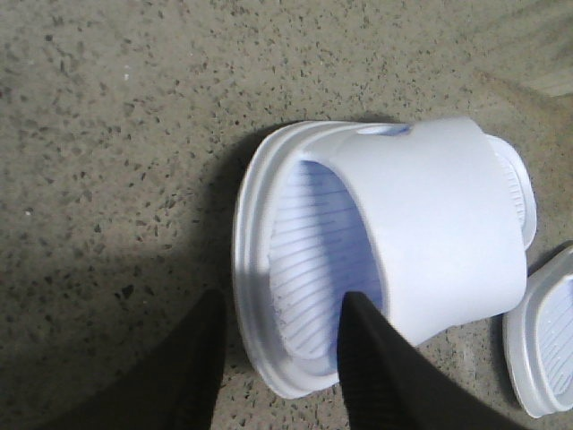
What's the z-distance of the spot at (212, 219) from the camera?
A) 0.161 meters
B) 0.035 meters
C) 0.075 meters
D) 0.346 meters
A)
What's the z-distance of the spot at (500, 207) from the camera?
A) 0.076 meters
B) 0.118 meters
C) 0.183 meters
C)
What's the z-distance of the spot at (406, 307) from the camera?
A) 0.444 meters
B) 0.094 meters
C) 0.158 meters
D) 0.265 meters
C)
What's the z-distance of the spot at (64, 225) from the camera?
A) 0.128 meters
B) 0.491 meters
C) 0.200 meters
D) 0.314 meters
A)
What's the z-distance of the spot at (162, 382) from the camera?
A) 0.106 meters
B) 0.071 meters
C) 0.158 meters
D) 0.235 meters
B)
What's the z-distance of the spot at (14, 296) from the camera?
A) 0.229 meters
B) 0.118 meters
B)
